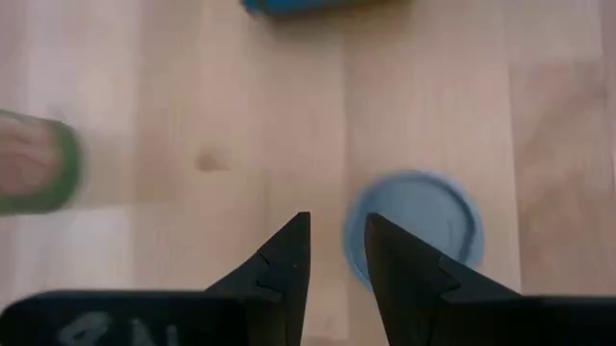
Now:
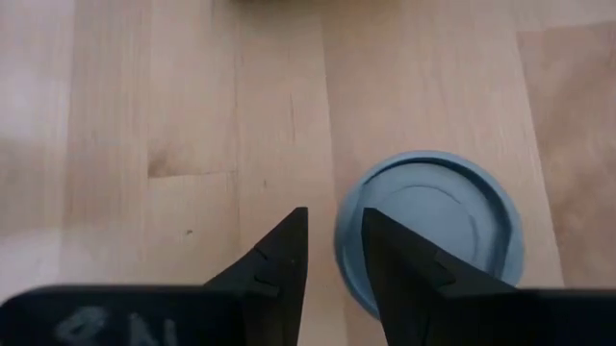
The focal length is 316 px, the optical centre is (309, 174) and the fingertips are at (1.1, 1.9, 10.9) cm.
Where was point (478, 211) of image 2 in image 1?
[452, 217]
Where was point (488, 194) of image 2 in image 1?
[462, 205]
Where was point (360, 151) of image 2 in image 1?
[367, 161]
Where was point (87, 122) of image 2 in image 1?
[146, 120]
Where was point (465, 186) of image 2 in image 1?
[447, 199]
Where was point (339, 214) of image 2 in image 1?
[347, 213]
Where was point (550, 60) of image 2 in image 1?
[534, 91]
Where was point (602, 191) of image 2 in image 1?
[563, 204]
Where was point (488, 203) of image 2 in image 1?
[461, 211]
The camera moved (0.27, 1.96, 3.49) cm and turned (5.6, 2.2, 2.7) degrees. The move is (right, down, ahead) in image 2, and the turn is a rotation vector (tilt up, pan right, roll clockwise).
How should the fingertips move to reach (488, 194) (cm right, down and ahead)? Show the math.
Match in image 1: (462, 205)
Lens distortion: small
Without the rotation = (462, 205) rotated by (-5.6, -2.2, -2.7) degrees = (451, 229)
Shift in x = 451 − 488 = -37 px
Pixels from centre = 451 − 309 = 142 px
Depth = (focal length × move right − pixels from centre × move ahead) / shift = (316 × 0.27 − 142 × 3.49) / (-37) = (85.32 − 495.58) / (-37) = -410.26 / (-37) = 11.1 cm
Right of the camera = (x − centre x) × depth / focal length = (488 − 309) × 11.1 / 316 = 6.3 cm
Down from the camera = (y − centre y) × depth / focal length = (194 − 174) × 11.1 / 316 = 0.7 cm
From the fingertips = (right, down, depth) − fingertips = (6.3, 0.7, 11.1) − (1.1, 1.9, 10.9) = (5.2, -1.2, 0.2) cm
If I closed now, would that point be between the fingertips? no
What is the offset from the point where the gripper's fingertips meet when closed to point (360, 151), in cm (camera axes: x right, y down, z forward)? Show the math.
Match in image 1: (367, 161)
Lens distortion: small
Without the rotation = (367, 161) rotated by (-5.6, -2.2, -2.7) degrees = (355, 189)
Shift in y = 189 − 151 = 38 px
Pixels from centre = 189 − 174 = 15 px
Depth = (focal length × move down − pixels from centre × move ahead) / shift = (316 × 1.96 − 15 × 3.49) / 38 = (619.36 − 52.35) / 38 = 567.01 / 38 = 14.9 cm
Right of the camera = (x − centre x) × depth / focal length = (360 − 309) × 14.9 / 316 = 2.4 cm
Down from the camera = (y − centre y) × depth / focal length = (151 − 174) × 14.9 / 316 = -1.1 cm
From the fingertips = (right, down, depth) − fingertips = (2.4, -1.1, 14.9) − (1.1, 1.9, 10.9) = (1.3, -3.0, 4.0) cm
If I closed now, would that point be between the fingertips? no
